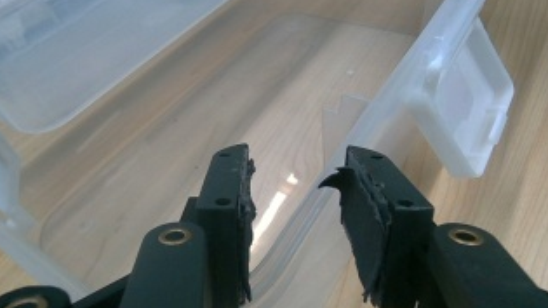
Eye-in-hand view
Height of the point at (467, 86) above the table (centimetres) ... 7.0
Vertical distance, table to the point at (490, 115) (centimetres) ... 5.6
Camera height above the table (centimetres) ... 18.3
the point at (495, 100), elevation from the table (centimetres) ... 5.7
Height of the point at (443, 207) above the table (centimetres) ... 0.0
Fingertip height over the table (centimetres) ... 9.5
